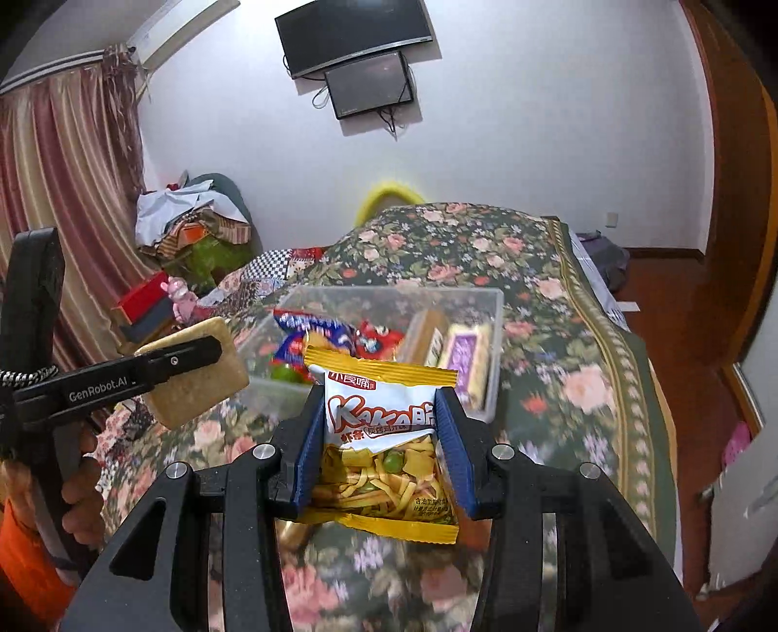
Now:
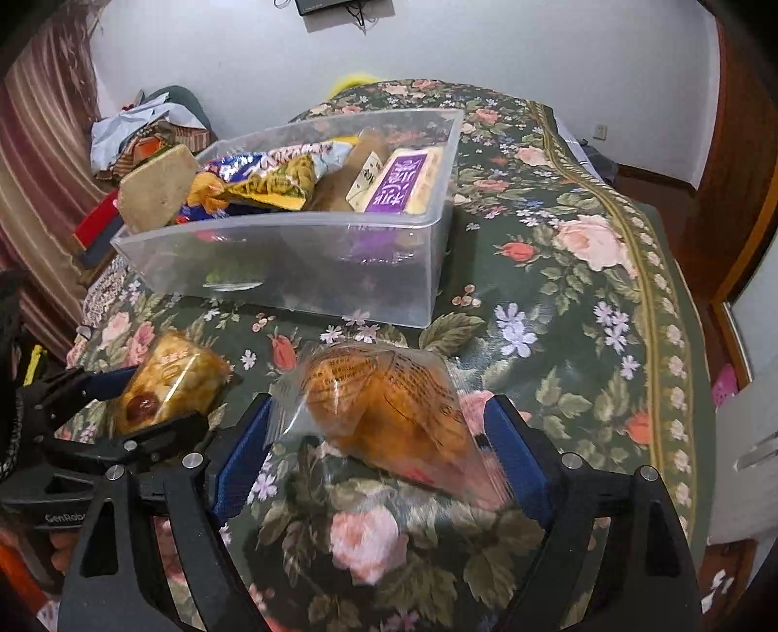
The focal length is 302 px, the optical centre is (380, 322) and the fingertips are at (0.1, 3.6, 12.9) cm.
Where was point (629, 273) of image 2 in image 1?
[611, 410]
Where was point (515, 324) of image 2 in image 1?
[531, 456]
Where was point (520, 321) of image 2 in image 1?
[534, 454]
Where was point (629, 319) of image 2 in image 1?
[607, 442]
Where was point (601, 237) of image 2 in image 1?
[594, 384]
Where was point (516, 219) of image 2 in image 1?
[535, 376]
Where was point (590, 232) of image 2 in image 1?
[586, 382]
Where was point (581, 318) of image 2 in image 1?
[574, 446]
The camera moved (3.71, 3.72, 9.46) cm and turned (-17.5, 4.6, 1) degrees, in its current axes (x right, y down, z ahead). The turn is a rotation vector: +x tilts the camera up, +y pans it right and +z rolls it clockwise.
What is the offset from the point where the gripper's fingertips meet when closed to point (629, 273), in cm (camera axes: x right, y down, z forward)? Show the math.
Match in image 1: (611, 410)
Lens distortion: too large to triangulate
Depth ≈ 13.5 cm
Right of the camera ≈ 15.2 cm
Down from the camera ≈ -3.0 cm
From the fingertips = (right, down, depth) - fingertips = (15.2, -3.0, 13.5) - (0.1, 3.6, 12.9) = (15.1, -6.6, 0.6) cm
Is that point where the fingertips would close? no
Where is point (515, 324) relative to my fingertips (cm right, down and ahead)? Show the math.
Match in image 1: (531, 456)
Lens distortion: too large to triangulate
Depth ≈ 14.4 cm
Right of the camera ≈ 6.9 cm
Down from the camera ≈ 0.1 cm
From the fingertips = (right, down, depth) - fingertips = (6.9, 0.1, 14.4) - (0.1, 3.6, 12.9) = (6.8, -3.5, 1.5) cm
Is that point where the fingertips would close? no
